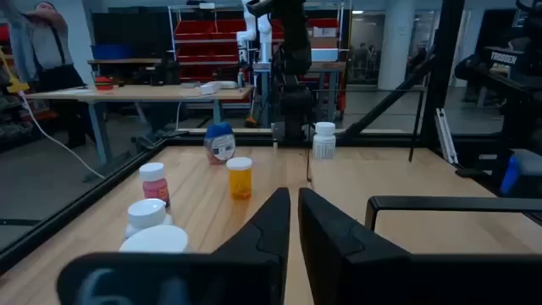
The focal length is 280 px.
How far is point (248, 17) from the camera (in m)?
2.37
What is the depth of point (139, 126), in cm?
420.4
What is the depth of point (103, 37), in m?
4.86
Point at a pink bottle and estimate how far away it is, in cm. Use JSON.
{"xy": [151, 170], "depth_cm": 43.1}
